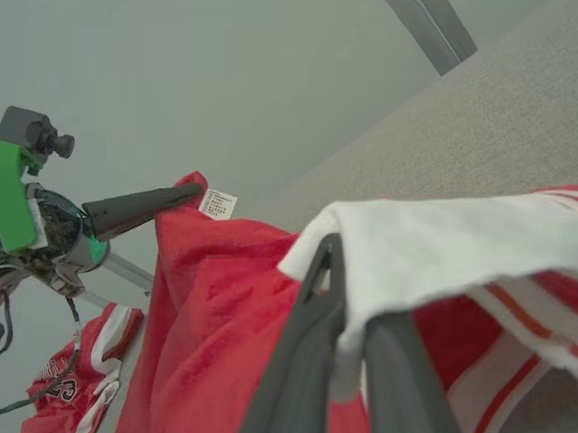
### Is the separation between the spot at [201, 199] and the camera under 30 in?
yes

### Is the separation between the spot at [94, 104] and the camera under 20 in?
no

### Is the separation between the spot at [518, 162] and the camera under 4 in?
no

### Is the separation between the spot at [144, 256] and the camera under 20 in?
no

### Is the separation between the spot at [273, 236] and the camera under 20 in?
yes

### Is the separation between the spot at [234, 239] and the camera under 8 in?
no

